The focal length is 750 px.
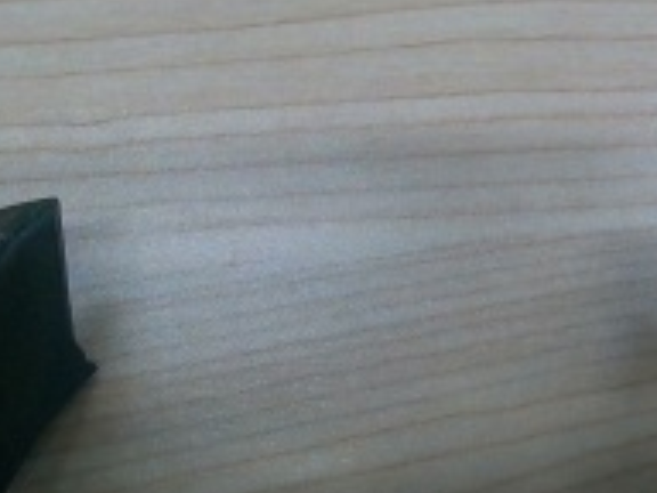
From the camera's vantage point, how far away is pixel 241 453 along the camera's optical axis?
0.099 m

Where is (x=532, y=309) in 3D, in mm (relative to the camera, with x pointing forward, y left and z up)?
(107, -29, -9)

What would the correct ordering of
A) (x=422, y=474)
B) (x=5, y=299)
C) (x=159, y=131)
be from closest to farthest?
(x=5, y=299), (x=422, y=474), (x=159, y=131)

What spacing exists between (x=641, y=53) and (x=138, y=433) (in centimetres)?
10.0

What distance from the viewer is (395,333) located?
105 mm

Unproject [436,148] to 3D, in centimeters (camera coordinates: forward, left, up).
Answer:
(11.7, -1.7, 1.5)

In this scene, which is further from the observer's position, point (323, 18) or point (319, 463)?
point (323, 18)

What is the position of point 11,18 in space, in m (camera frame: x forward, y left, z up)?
(0.127, 0.055, 0.040)

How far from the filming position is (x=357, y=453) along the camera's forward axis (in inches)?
3.88

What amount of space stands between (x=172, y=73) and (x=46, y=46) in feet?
0.075

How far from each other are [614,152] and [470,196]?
25 millimetres

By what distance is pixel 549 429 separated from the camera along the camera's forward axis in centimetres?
10.0

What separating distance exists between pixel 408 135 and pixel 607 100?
33 millimetres

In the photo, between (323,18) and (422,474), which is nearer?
(422,474)

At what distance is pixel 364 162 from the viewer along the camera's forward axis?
116mm

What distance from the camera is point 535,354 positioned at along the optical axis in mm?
104

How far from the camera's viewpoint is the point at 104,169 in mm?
116

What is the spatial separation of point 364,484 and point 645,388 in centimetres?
4.0

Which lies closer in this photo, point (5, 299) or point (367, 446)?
point (5, 299)

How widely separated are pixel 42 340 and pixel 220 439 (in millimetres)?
28

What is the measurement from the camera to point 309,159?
11.6cm

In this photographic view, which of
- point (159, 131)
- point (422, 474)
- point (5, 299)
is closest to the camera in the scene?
point (5, 299)

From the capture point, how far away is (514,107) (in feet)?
0.394
